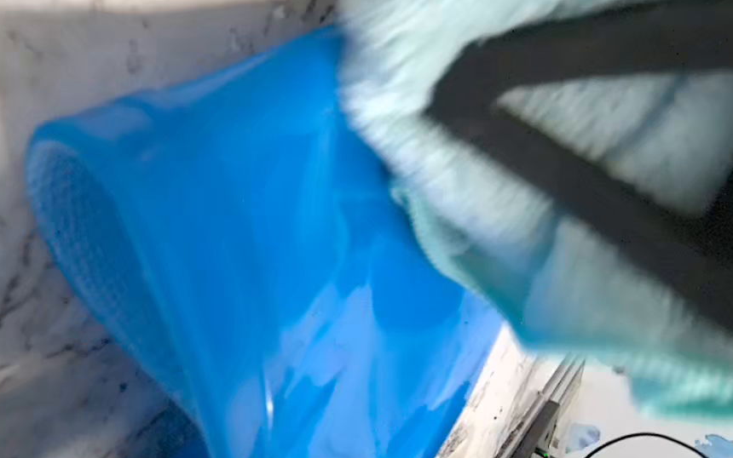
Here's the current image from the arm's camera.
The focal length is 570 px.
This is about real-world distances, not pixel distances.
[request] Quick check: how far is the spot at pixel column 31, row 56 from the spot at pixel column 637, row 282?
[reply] roughly 11.0 cm
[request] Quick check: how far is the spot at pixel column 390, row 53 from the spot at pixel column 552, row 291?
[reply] roughly 5.6 cm
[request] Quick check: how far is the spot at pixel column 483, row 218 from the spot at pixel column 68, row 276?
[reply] roughly 7.8 cm
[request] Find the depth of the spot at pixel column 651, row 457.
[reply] roughly 80.4 cm
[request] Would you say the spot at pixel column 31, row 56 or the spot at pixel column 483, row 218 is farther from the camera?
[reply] the spot at pixel column 483, row 218
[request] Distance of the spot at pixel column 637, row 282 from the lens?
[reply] roughly 11.9 cm
